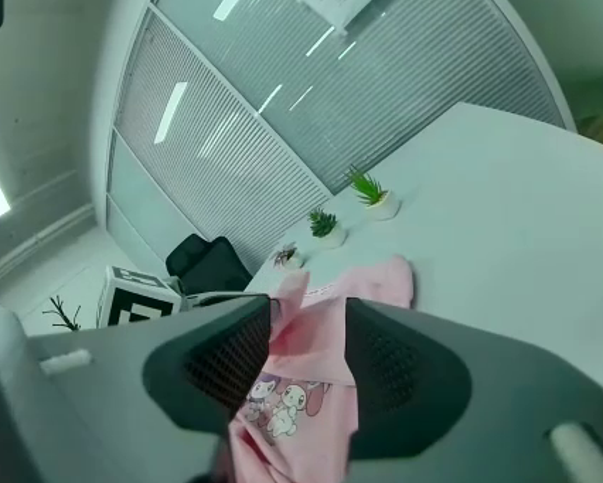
### The surface at <355, 51> or the surface at <472, 119>: which one is nearer the camera?
The surface at <472, 119>.

### depth of the surface at <234, 310>
Use inches.
3.5 inches.

### the surface at <385, 216> vs the surface at <252, 361>, which is further away
The surface at <385, 216>.

### How far is the surface at <392, 182> from me, looking through this camera? Use inches.
21.4 inches.

### Depth to the surface at <164, 252>, please. Use inches.
85.8 inches.

### Please determine how far apart the surface at <385, 216> and the surface at <164, 252> are. Use inches.
95.9 inches.

### how far between the surface at <252, 361> and the surface at <392, 182>
Use inches.
22.3 inches.

